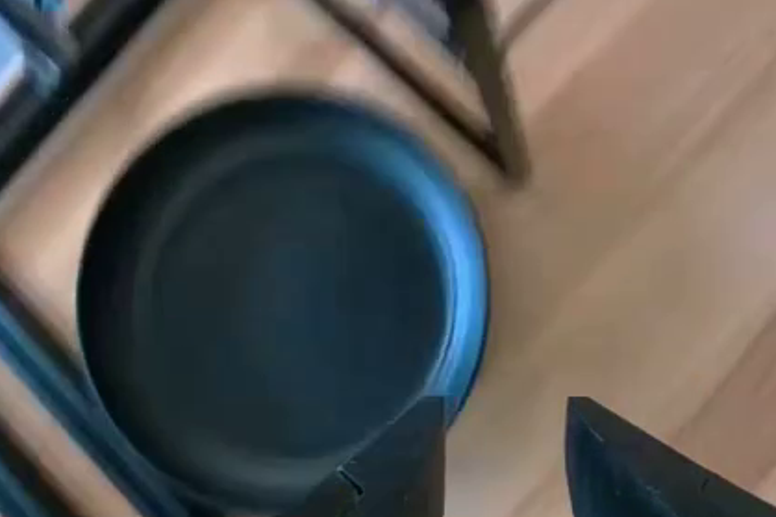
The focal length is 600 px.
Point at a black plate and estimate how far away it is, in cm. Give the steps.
Pixel: (282, 271)
Opposite edges: (98, 393), (456, 187)
Span in the image = sqrt((456 - 98)^2 + (393 - 187)^2) = 413 px
True span ≈ 19.9 cm
Depth = focal length * true span / span in the image = 600 * 19.9 / 413 = 28.9 cm
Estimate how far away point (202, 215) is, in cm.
29.7
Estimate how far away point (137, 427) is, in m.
0.288
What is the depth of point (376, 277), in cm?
28.8
